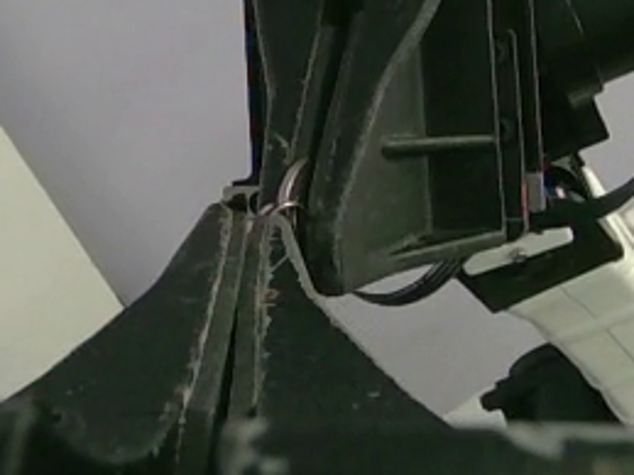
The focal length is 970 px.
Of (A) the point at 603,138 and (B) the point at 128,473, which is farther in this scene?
(A) the point at 603,138

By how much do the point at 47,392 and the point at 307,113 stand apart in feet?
0.34

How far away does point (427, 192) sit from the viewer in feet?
0.70

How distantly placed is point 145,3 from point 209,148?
0.14 m

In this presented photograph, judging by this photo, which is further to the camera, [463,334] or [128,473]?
[463,334]

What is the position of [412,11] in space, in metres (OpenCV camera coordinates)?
(0.019, -0.045, 0.189)

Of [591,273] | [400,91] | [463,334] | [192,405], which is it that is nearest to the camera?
[192,405]

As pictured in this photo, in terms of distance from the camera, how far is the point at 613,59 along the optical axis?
323 mm

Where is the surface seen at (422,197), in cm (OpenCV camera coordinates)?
(2.3, -0.9, 21.0)

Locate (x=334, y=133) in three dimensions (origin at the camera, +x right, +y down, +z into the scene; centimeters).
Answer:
(0.3, -1.9, 17.1)

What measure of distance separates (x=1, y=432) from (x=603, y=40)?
30.9 cm

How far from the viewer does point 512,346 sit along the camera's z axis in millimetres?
896

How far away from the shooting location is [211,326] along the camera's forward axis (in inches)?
3.85

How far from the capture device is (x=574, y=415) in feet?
1.81

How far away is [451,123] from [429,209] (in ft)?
0.07

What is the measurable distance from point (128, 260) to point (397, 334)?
264 mm

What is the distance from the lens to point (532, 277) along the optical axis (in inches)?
14.63

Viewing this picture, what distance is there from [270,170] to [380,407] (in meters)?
0.09

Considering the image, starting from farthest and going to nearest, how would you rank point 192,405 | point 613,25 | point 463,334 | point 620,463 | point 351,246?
point 463,334, point 613,25, point 351,246, point 192,405, point 620,463

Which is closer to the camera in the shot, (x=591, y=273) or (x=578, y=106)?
(x=578, y=106)

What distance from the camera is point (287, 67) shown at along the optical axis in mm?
187

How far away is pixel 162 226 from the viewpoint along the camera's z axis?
91.8 centimetres

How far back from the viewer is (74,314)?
2.748 feet
